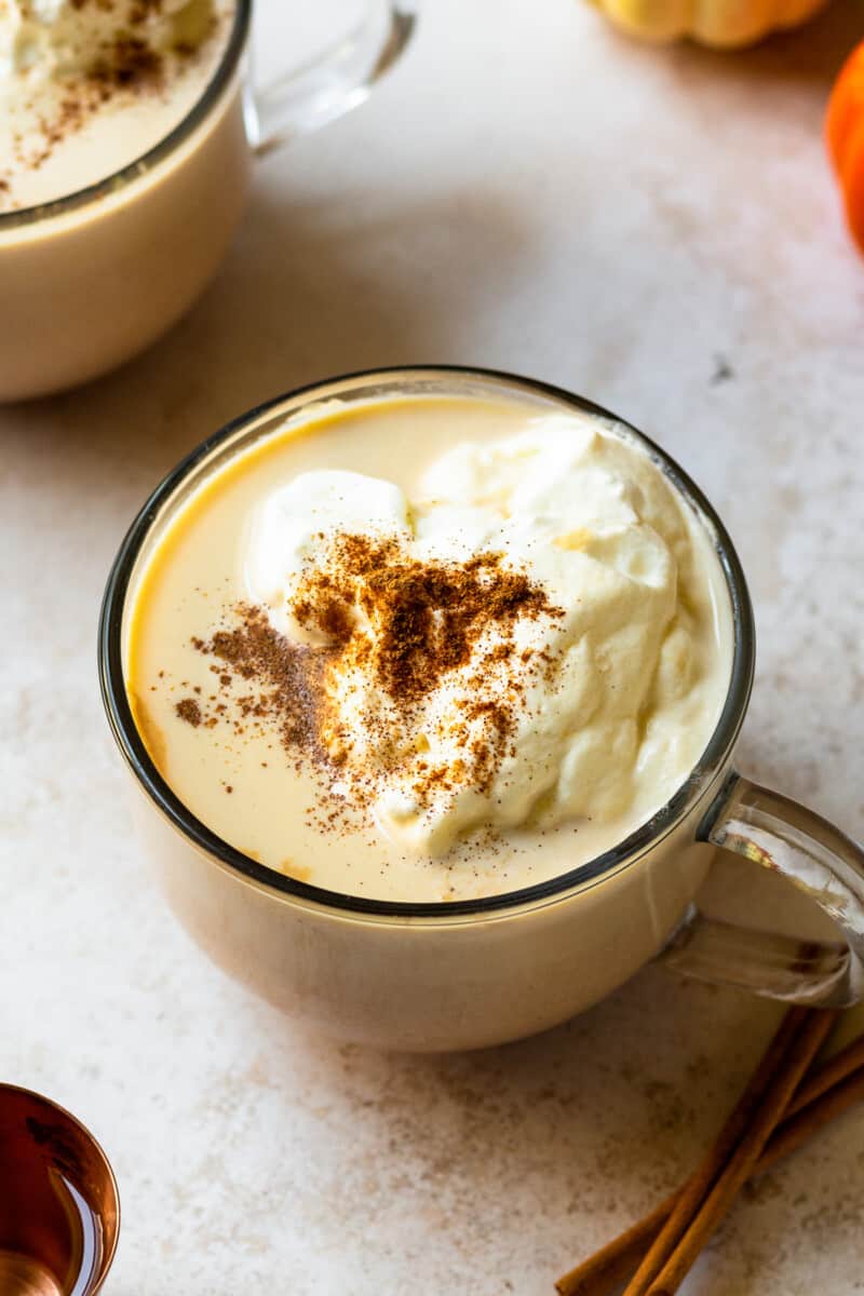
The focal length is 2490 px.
**Need the farther of the point at [444, 350] and the clear glass mug rim at [426, 908] from the camera.**
The point at [444, 350]

**Is the point at [590, 511] nearer the camera than the point at [766, 725], or is it the reverse?**
The point at [590, 511]

**How far from the camera would you say the point at [123, 190] is? (Unit: centimeters) Round it.**
45 cm

**The creamy pumpkin drink at [432, 644] — depth? (Unit: centimeters) Round it.**
38 cm

**how far the creamy pumpkin drink at [432, 644] from the point at [766, 725]
(Unit: centimeters) Round it.**
10 cm

**What is the Euclidean distance between the clear glass mug rim at [426, 908] and the point at [444, 350]? (Unit: centimeters) Round it.**
18 cm

